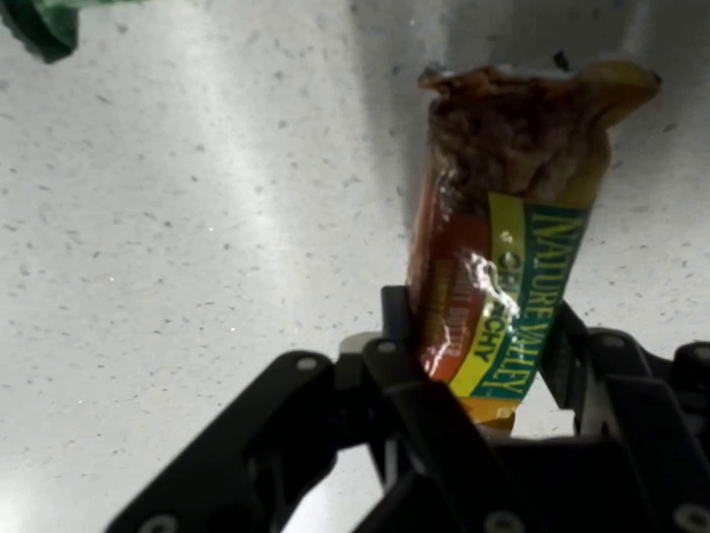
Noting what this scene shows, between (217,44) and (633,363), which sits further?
(217,44)

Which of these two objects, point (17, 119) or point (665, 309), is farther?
point (665, 309)

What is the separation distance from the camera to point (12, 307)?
207mm

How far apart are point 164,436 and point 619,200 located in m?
0.239

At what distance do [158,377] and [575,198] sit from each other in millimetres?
194

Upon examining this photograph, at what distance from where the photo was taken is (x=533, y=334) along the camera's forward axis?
13.7 centimetres

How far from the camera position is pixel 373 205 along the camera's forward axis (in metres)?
0.172

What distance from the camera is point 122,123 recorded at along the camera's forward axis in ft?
0.494

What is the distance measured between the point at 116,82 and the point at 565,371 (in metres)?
0.138

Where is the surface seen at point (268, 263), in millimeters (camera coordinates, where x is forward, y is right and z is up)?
(190, -30, 1)

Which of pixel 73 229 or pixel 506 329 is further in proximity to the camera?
pixel 73 229

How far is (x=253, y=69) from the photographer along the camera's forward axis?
0.140 m

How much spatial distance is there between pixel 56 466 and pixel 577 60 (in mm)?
324

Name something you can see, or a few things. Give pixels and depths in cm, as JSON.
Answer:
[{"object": "orange snack bar", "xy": [505, 255], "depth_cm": 12.7}]

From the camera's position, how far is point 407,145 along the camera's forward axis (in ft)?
0.511

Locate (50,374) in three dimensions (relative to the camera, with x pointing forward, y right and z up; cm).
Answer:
(24.0, -13.3, -4.7)

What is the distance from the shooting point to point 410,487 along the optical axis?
8.1cm

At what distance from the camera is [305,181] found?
165 mm
